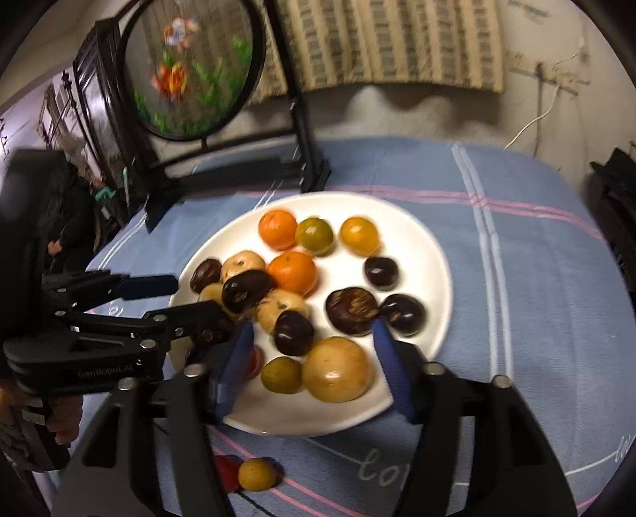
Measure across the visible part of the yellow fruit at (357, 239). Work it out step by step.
Physical size: about 3.3 cm
Endpoints: (349, 249), (373, 224)
Size in pixels = sqrt((373 - 349)^2 + (249 - 224)^2) = 35 px
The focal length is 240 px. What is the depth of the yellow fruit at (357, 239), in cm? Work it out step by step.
Distance from the camera = focal length * physical size / size in pixels = 240 * 3.3 / 35 = 22.6 cm
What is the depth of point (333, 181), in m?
0.353
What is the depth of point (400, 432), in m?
0.126
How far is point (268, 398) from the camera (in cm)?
15.7
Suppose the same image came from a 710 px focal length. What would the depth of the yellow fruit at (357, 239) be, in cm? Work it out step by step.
Distance from the camera = focal length * physical size / size in pixels = 710 * 3.3 / 35 = 66.9 cm
